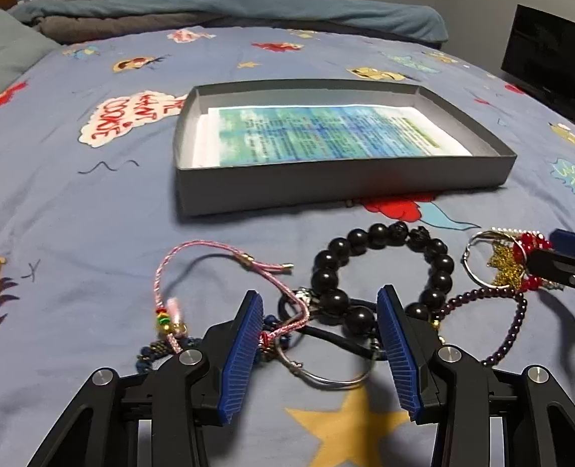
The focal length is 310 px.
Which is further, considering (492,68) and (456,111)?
(492,68)

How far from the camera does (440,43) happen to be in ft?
3.41

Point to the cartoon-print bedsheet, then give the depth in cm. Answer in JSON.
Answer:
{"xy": [69, 240], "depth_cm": 17.5}

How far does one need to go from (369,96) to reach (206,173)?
0.897 ft

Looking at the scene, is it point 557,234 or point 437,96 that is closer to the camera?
point 557,234

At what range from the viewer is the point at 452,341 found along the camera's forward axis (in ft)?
0.45

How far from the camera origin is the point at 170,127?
0.978ft

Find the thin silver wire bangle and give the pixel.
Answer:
(321, 371)

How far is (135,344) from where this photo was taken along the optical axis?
0.13 m

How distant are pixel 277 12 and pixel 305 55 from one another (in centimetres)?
51.3

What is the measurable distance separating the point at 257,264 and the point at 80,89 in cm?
48.7

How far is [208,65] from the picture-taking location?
500 mm

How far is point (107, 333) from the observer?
132 mm

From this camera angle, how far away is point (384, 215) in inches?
8.28

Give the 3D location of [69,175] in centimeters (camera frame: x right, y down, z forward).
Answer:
(-19.9, -4.9, 22.5)

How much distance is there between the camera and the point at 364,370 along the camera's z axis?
0.418 feet

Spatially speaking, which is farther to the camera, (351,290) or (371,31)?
(371,31)

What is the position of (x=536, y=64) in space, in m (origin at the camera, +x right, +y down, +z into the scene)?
(1.274, -0.884, 1.040)

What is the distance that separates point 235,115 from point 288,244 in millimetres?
203
